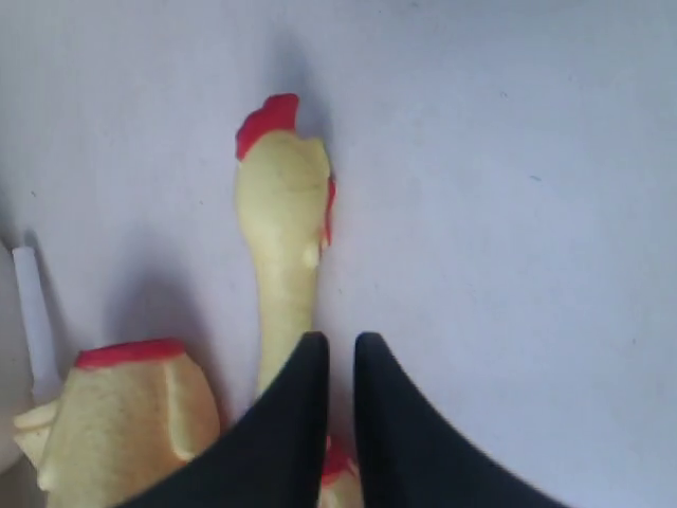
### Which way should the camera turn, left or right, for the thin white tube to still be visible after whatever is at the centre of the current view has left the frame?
left

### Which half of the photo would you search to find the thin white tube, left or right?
left

